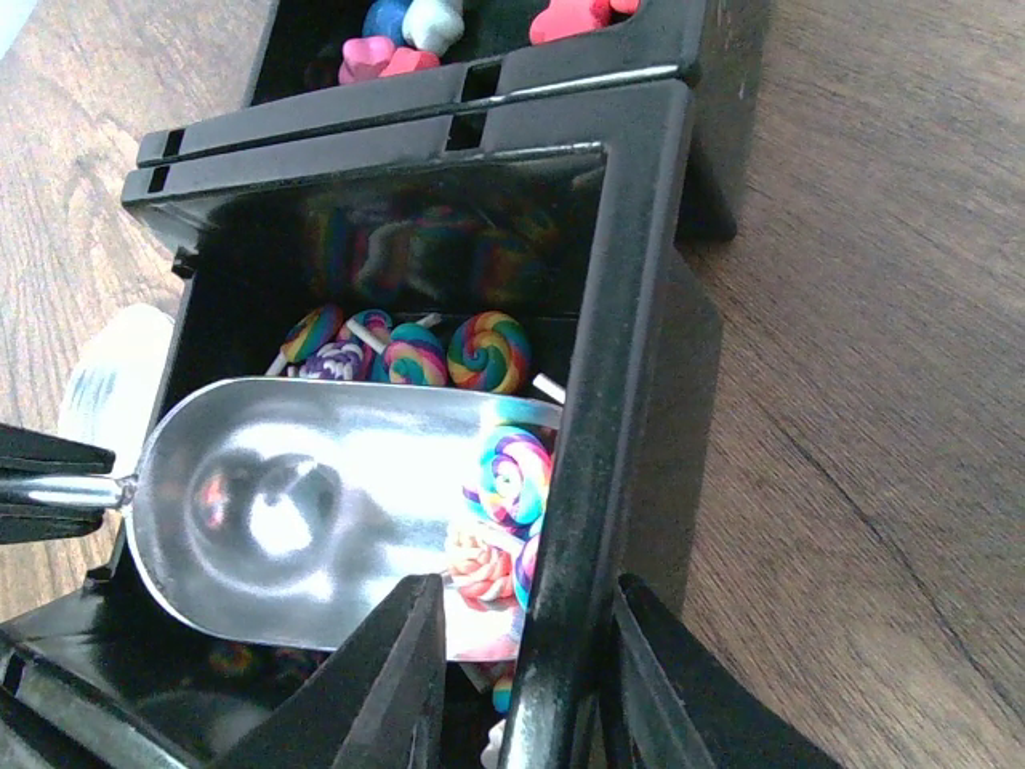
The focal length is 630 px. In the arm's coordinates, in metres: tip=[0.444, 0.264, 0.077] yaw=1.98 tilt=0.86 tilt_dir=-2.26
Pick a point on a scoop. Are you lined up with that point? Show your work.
Scoop: pixel (282, 500)
Where the gripper would land, going straight down: (638, 600)
Offset right in the image ≈ -0.066 m
Offset up in the image ≈ 0.021 m
Image right, in the arm's axes = (cos(yaw), sin(yaw)) = (cos(1.98), sin(1.98)) = (-0.398, 0.917)
Image up, in the arm's axes = (-sin(yaw), cos(yaw)) = (-0.917, -0.398)
Move = offset right × image right + offset up × image up = -0.066 × (-0.398, 0.917) + 0.021 × (-0.917, -0.398) = (0.007, -0.069) m
New position = tip + move = (0.444, 0.264) + (0.007, -0.069) = (0.451, 0.195) m
Distance to move = √(0.007² + (-0.069)²) = 0.069 m
Lined up (within 0.02 m)? 0.069 ≥ 0.02, so no
